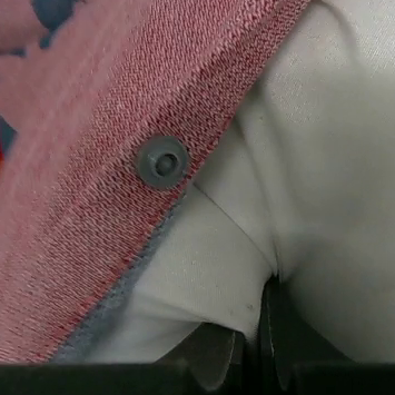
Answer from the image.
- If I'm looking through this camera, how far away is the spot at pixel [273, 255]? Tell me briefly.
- Maybe 0.121 metres.
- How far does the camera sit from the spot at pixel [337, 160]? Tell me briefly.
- The depth is 0.109 metres.
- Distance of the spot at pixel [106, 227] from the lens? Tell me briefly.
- Depth: 0.101 metres.
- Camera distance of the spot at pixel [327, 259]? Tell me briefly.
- That's 0.119 metres.
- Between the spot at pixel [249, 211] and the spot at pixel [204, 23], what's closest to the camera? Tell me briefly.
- The spot at pixel [204, 23] is the nearer one.
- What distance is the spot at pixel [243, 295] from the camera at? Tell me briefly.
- 0.112 metres from the camera.
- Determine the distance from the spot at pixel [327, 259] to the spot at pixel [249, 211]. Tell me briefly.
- 0.027 metres or so.
